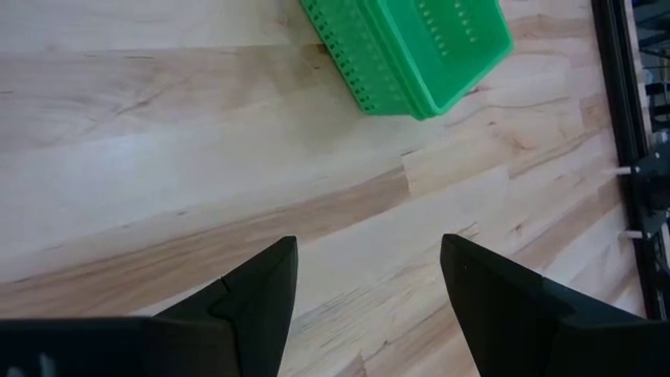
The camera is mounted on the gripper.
**Question:** Distance, the spot at (646, 299) to the spot at (372, 299) in millimeters?
**Answer:** 610 mm

**Question:** Taking depth into account, what's the distance between the spot at (376, 295) and the spot at (353, 100) in millimeters?
**Answer:** 149 mm

**Question:** Check which of the spot at (646, 299) and the spot at (353, 100) is farther from the camera.
**Answer:** The spot at (646, 299)

**Question:** I want to know how far the spot at (365, 172) is from the camera. (Unit: millimeters)
**Answer:** 259 mm

